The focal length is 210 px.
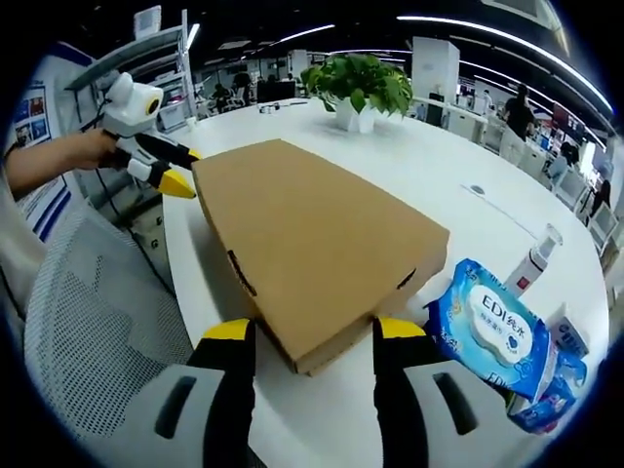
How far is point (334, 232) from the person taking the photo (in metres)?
0.136

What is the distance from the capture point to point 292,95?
8.197 ft

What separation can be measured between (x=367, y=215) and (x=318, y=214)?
0.119 ft

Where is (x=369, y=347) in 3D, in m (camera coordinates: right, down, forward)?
(0.053, 0.111, 0.167)

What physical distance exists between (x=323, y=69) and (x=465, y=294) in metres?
0.702

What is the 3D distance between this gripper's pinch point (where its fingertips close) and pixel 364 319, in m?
0.035

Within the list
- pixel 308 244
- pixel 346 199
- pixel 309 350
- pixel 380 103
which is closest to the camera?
pixel 309 350

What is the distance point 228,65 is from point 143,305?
22.141 feet

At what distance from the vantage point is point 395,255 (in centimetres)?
12.0

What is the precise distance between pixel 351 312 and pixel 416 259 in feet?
0.187

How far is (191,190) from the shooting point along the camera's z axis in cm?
20.7

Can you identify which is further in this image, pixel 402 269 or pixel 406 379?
pixel 402 269

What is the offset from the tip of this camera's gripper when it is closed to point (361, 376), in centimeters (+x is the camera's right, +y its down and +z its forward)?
(3.2, 7.5, 1.8)

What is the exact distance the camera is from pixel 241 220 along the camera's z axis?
14.5 cm

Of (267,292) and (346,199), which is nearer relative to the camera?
(267,292)

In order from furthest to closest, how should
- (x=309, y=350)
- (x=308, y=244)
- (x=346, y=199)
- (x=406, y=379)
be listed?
(x=346, y=199), (x=308, y=244), (x=309, y=350), (x=406, y=379)

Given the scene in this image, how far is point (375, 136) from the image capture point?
1.985 feet

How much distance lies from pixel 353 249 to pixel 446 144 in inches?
29.58

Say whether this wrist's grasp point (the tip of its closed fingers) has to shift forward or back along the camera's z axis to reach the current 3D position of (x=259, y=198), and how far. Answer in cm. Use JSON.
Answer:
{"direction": "forward", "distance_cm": 4.0}

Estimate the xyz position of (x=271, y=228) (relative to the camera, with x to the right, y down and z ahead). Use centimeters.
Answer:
(-2.8, -0.1, 13.9)

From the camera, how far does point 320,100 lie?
1328 mm

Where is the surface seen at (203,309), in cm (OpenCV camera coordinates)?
(-12.6, 9.0, 19.9)

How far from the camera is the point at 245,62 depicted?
4318 mm

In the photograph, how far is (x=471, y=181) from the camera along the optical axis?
1.308 feet

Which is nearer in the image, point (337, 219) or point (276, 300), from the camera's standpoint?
point (276, 300)

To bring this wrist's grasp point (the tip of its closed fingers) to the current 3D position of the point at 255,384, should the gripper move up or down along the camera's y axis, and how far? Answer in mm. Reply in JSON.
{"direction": "down", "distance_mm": 84}

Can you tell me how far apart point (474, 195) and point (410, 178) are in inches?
6.37
